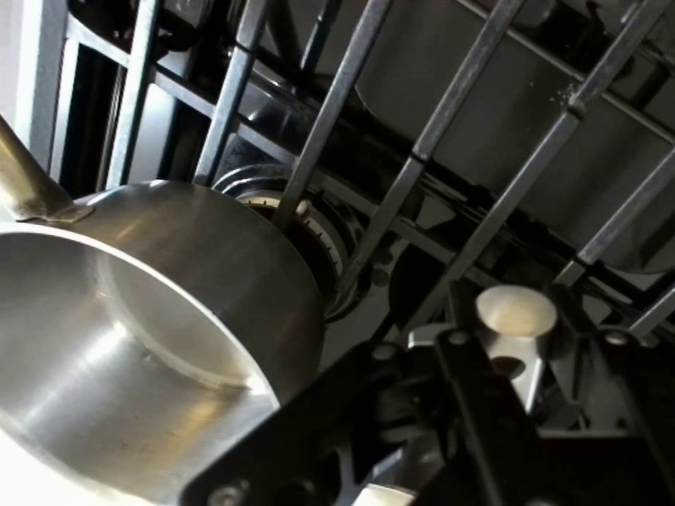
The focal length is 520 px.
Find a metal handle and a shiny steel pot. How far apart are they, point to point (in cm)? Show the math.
Metal handle: at (34, 197), depth ≈ 22.3 cm
Shiny steel pot: at (144, 318), depth ≈ 34.6 cm
Gap in the image plane ≈ 6.9 cm
Depth gap = 34.6 - 22.3 = 12.3 cm
Distance = sqrt(gap in the image plane^2 + depth gap^2) = sqrt(6.9^2 + 12.3^2) = 14.1 cm
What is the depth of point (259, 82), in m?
0.302
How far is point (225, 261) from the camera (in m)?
0.247
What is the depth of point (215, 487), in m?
0.082
